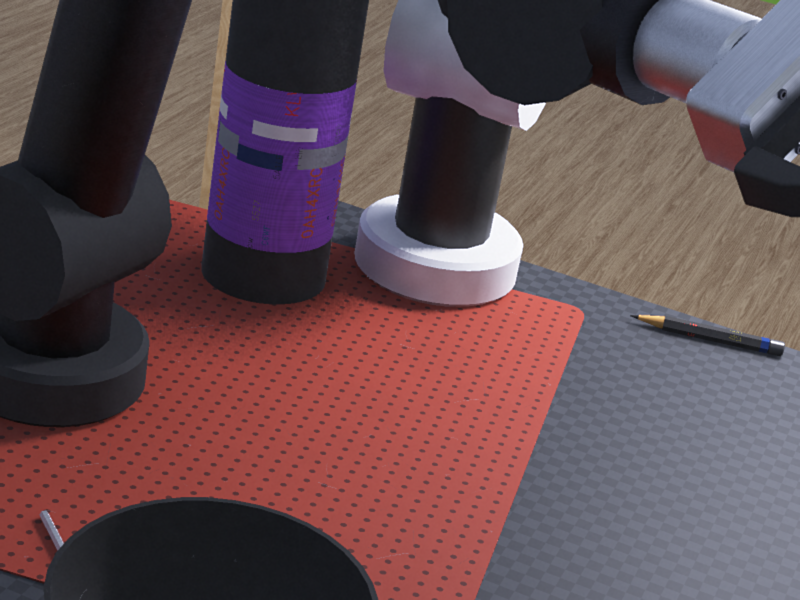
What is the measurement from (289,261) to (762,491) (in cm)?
34.6

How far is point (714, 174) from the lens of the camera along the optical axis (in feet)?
13.464

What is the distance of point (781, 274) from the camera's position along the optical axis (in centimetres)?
366.1

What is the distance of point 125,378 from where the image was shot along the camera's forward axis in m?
1.018

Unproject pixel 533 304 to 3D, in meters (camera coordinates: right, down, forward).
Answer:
(0.096, 0.003, 1.245)

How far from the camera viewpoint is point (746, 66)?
0.768 meters

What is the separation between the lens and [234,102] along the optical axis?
1.130 meters

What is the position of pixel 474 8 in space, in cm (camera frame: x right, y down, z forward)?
(3.7, -14.5, 85.9)

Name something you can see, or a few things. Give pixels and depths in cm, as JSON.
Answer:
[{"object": "pencil", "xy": [714, 334], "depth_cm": 123.5}]

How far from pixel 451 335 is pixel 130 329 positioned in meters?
0.239

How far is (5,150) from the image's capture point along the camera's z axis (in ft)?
11.802

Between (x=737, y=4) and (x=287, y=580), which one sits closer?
(x=287, y=580)

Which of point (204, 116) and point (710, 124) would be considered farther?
point (204, 116)

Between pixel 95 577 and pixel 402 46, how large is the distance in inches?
18.47

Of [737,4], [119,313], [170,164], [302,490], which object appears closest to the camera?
[302,490]

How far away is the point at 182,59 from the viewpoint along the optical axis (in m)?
4.220

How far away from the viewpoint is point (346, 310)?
3.912 ft

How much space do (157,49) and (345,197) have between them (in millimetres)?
2743
